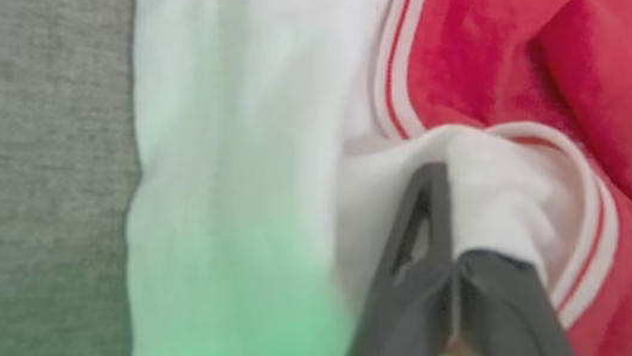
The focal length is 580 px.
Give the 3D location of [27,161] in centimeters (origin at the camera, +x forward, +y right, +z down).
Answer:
(11.2, -4.8, -0.3)

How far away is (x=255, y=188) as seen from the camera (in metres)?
0.11

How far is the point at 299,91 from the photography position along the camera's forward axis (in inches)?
4.68

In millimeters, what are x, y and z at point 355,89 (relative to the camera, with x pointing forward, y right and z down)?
(123, 8, -18)

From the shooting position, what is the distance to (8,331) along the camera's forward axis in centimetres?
10.9

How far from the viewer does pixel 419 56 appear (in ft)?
0.48

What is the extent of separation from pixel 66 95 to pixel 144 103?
0.50 inches

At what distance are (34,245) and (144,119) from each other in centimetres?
2.8

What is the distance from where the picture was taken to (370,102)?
12.7 centimetres

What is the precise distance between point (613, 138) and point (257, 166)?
129mm

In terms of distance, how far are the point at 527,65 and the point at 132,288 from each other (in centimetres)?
12.3

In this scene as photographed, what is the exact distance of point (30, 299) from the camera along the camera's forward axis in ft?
0.36

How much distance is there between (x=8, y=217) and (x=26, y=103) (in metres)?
0.02

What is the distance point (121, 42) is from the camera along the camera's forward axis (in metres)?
0.12

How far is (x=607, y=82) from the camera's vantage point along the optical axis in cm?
17.2

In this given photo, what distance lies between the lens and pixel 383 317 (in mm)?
74

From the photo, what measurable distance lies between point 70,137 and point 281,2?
0.05 meters

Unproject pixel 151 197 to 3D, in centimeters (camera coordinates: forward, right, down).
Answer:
(11.9, -2.9, 0.3)
